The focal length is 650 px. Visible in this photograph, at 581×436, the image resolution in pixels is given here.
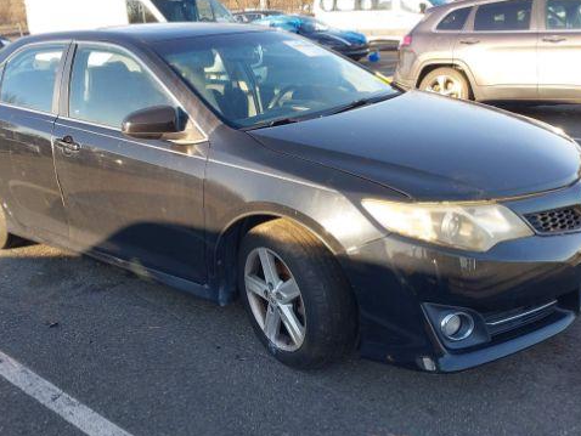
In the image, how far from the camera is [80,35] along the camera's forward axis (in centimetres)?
403

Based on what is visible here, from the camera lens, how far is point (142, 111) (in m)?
3.25

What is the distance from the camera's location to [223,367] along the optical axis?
10.5 ft

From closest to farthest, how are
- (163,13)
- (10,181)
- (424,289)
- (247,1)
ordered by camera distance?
(424,289) < (10,181) < (163,13) < (247,1)

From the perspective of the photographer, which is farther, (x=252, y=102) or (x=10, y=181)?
(x=10, y=181)

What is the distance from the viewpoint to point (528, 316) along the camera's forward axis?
2.82 metres

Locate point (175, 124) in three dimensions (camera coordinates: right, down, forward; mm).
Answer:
(-587, -478, 3302)

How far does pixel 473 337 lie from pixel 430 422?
401mm

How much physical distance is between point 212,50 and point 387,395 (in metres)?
2.18

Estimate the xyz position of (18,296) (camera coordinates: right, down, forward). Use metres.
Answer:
(-1.73, 0.50, 4.07)

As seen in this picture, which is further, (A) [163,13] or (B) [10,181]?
(A) [163,13]

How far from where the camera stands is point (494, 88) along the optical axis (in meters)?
8.79

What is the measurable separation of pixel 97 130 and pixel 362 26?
20675mm

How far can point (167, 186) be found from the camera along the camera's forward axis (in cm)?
336

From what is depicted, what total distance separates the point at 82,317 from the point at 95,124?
1.13 m

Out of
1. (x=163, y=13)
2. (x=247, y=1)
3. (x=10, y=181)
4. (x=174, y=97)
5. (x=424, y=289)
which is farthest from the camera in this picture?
(x=247, y=1)

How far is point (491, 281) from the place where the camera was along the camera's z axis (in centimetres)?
261

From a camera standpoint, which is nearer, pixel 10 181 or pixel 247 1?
pixel 10 181

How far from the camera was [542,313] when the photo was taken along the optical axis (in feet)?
9.36

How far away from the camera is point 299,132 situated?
321cm

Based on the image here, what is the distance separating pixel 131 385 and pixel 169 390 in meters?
0.20

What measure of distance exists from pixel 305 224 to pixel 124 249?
54.6 inches

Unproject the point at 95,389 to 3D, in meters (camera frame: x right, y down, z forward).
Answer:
(-0.93, 0.82, 3.07)
